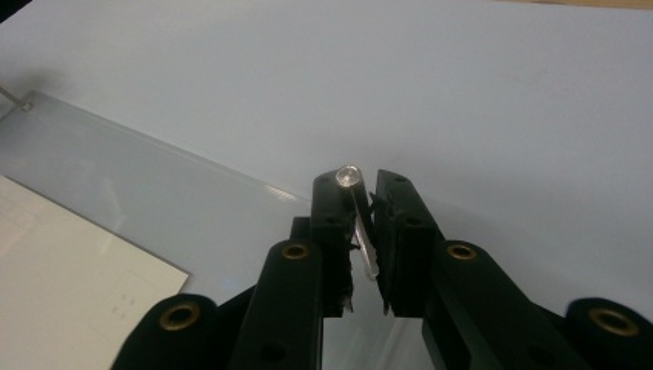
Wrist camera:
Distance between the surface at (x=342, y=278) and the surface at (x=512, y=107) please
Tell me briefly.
About 128 millimetres.

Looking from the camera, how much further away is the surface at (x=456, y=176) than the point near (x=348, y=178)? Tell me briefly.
Roughly 49 millimetres.

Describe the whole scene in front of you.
Black gripper fingers with brass-coloured rings reach in from the bottom, with a thin, shiny piece with a round end between their tips. Beyond them is a plain pale surface, with a see-through sheet and a cream-coloured panel towards the left.

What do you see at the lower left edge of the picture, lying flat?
A flat cream-coloured panel

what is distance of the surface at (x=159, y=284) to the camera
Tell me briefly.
Approximately 154 millimetres.

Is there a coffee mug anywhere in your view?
No, there isn't.

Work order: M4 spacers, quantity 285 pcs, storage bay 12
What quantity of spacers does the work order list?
285 pcs

